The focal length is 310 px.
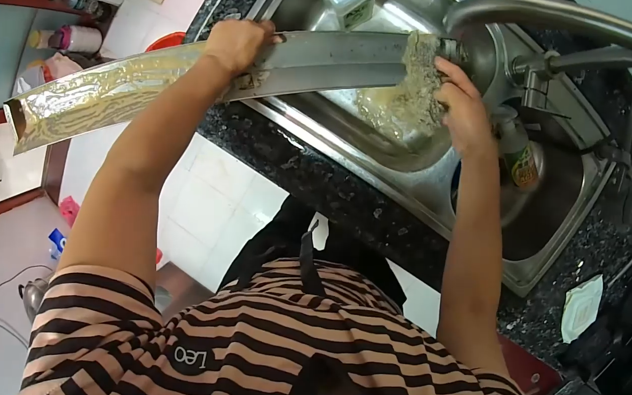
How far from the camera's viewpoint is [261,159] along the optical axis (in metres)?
0.532

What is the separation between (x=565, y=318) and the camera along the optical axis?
50.6cm

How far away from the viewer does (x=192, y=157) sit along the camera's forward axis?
4.636 feet

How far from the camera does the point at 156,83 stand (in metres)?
0.444

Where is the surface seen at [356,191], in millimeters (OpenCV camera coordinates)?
(70, -11, 531)

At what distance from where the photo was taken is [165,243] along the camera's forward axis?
1585 millimetres

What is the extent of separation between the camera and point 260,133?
52.0 centimetres

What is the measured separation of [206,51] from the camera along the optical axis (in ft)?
1.294

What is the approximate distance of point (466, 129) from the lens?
365 millimetres

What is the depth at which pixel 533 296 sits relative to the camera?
529 mm

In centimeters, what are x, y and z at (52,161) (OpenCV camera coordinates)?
(-184.9, -26.5, 158.3)

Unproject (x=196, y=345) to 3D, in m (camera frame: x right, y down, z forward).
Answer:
(-0.089, 0.112, 0.202)

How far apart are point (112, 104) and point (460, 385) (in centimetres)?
59.3
